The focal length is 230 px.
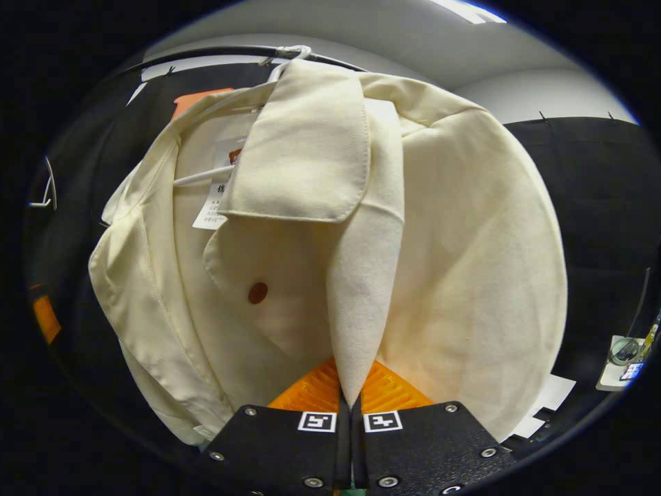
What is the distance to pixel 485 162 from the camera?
0.095 meters

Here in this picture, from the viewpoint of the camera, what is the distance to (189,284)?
17.5 cm

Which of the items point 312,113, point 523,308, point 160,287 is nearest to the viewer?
point 523,308

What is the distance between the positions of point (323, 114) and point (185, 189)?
0.153 m

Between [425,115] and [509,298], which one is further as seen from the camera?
[425,115]

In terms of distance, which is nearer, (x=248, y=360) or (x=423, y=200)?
(x=423, y=200)

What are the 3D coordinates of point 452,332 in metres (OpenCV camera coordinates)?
(0.067, 0.054, 0.101)

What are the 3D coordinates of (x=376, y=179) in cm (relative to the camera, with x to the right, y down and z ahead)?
(2.2, -3.8, 9.9)

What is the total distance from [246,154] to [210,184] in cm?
9.1

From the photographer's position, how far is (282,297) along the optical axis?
0.139 meters

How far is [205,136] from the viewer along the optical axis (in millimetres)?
171

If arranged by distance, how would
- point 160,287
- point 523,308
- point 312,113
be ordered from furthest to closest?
point 160,287 → point 312,113 → point 523,308

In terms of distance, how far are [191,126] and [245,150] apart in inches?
6.10

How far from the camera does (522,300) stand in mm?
77

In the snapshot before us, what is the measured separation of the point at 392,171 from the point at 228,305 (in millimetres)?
171

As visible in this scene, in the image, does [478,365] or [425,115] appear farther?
[425,115]

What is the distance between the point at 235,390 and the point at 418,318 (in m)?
0.209

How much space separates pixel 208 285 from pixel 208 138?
0.163 metres

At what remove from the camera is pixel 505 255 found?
0.088m

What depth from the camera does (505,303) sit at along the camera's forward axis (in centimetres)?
8.3

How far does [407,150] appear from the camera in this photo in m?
0.117

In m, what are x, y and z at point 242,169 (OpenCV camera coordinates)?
(-0.045, -0.045, 0.099)

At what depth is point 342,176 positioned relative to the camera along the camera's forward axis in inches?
3.85
